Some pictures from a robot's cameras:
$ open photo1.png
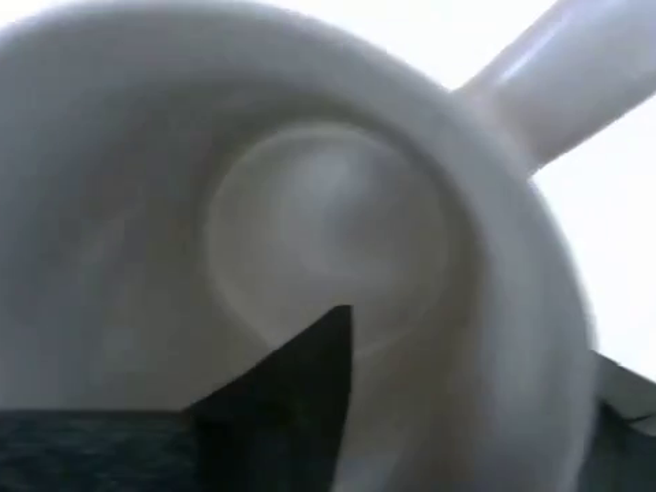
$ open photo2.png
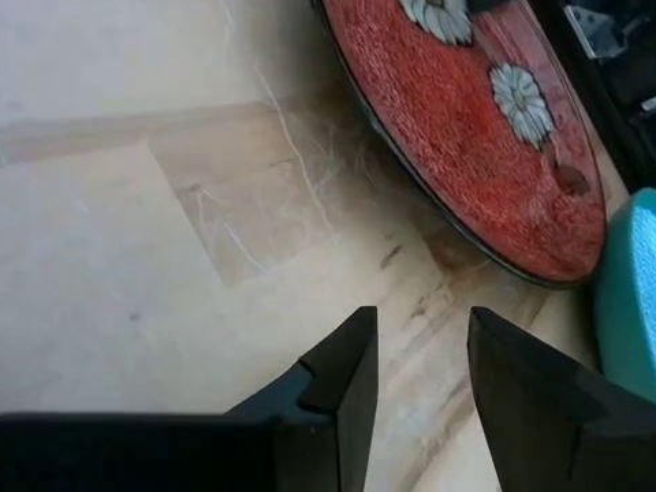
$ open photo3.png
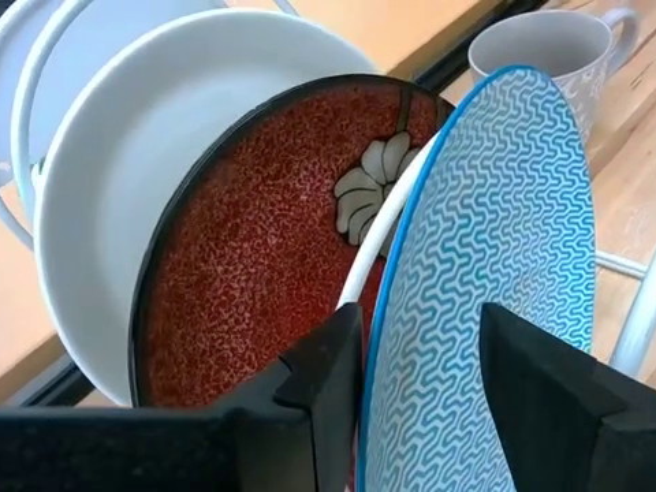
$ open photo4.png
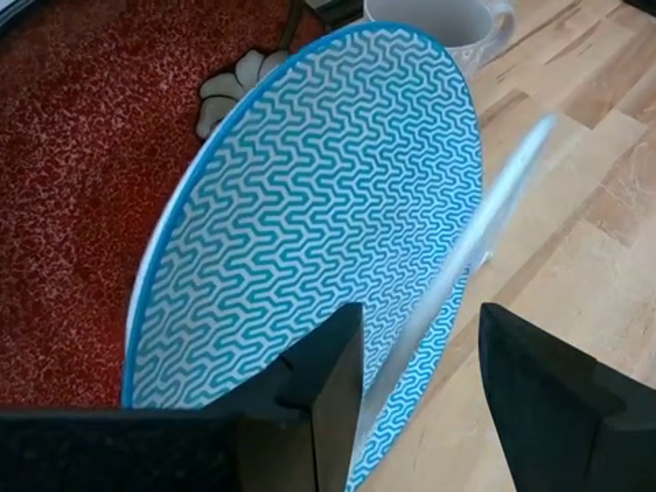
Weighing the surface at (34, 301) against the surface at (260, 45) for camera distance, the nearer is the surface at (34, 301).
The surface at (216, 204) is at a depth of 4 inches.
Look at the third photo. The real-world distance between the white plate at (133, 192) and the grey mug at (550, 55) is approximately 13 inches.
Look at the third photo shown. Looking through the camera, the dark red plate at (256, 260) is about 7 inches away.
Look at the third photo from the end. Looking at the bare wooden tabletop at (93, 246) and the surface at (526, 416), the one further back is the bare wooden tabletop at (93, 246).
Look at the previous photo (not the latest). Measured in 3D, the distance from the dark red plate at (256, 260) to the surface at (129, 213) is 3 inches.
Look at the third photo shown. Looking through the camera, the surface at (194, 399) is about 7 inches away.
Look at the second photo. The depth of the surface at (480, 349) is 3 inches.
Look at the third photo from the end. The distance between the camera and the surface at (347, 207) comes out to 6 inches.
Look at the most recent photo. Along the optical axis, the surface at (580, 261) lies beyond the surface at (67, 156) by 7 inches.
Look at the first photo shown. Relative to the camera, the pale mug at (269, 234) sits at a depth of 6 inches.
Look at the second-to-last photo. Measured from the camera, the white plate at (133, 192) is 9 inches away.
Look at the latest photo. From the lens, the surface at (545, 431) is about 3 inches away.
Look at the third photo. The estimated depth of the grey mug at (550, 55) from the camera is 14 inches.
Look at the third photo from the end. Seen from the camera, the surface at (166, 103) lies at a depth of 5 inches.
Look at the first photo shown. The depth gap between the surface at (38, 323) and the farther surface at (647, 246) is 1 inch.
